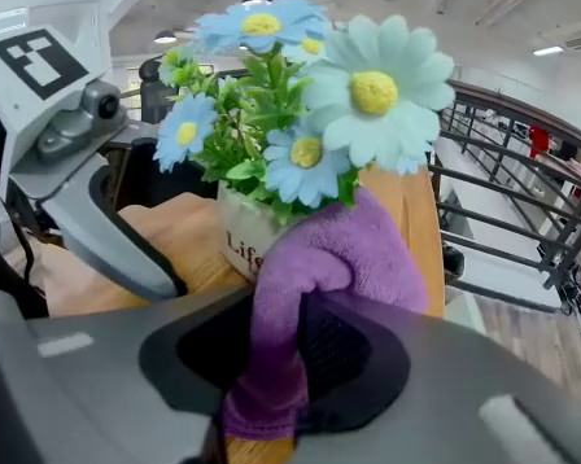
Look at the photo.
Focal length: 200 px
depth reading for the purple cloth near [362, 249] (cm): 10
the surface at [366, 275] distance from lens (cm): 10
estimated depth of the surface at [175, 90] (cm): 92
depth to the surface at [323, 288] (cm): 10
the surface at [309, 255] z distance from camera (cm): 10
